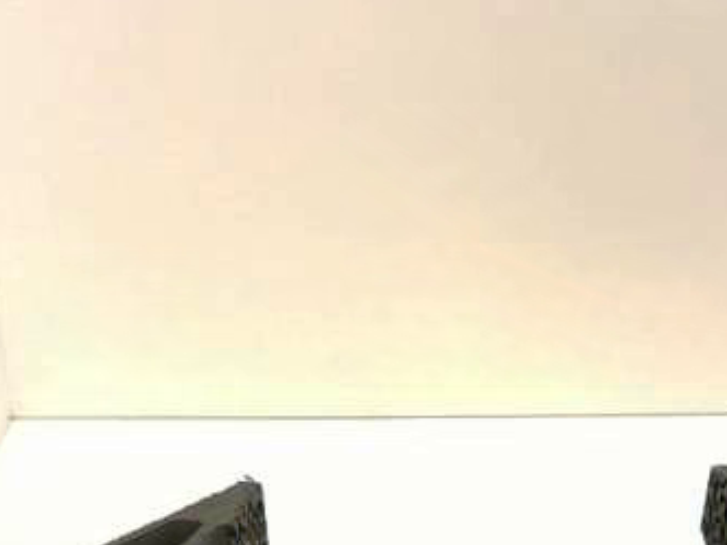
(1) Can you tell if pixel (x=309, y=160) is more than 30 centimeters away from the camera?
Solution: yes
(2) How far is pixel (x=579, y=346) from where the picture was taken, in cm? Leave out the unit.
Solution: 76.1
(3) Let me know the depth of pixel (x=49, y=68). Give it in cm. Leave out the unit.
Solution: 67.1
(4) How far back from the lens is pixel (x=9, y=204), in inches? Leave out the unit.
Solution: 28.1
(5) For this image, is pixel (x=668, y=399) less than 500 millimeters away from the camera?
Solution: no
